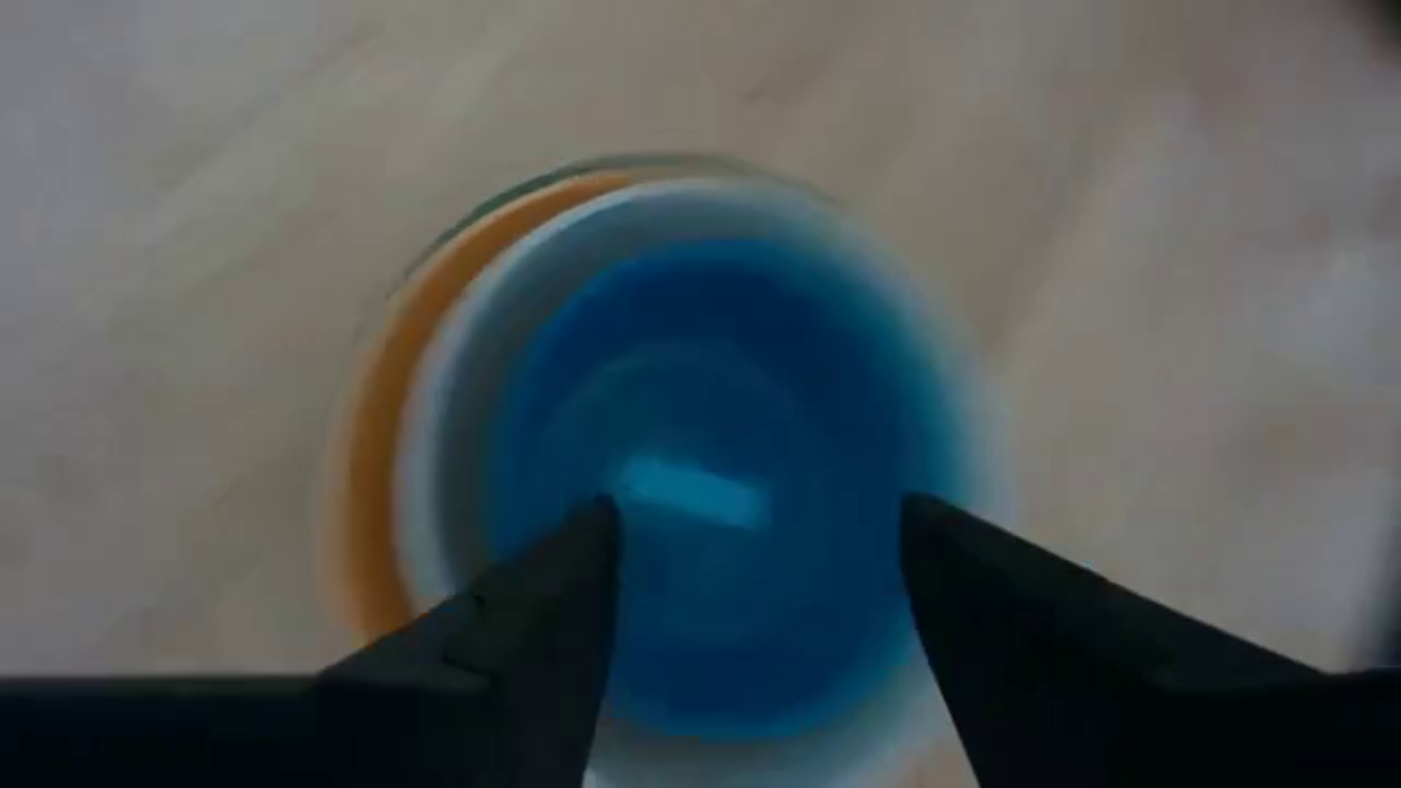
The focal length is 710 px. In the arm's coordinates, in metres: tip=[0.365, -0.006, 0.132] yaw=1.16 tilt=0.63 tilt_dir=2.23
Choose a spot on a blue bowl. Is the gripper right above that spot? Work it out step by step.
Blue bowl: pixel (723, 473)
Going straight down, the gripper lands at: (604, 534)
Gap right in the picture ≈ 0.025 m
Gap up in the picture ≈ 0.016 m
Picture right, in the arm's axes = (cos(yaw), sin(yaw)) = (cos(1.16), sin(1.16)) = (0.399, 0.917)
Picture up, in the arm's axes = (-sin(yaw), cos(yaw)) = (-0.917, 0.399)
Move = gap right × picture right + gap up × picture up = 0.025 × (0.399, 0.917) + 0.016 × (-0.917, 0.399) = (-0.005, 0.029) m
New position = tip + move = (0.365, -0.006) + (-0.005, 0.029) = (0.360, 0.023) m
Distance to move = √((-0.005)² + 0.029²) = 0.029 m
Lined up (within 0.02 m)? 0.029 ≥ 0.02, so no
